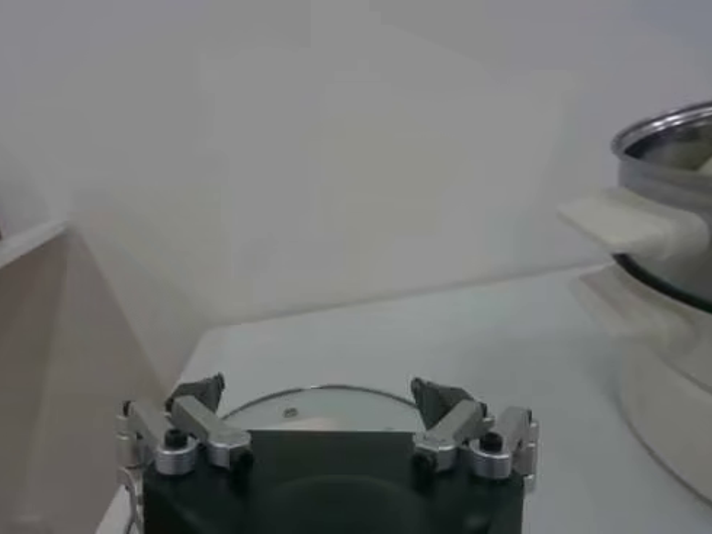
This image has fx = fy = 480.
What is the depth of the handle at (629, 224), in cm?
26.6
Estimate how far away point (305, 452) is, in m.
0.154
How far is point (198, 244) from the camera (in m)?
0.688
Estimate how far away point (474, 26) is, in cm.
54.4
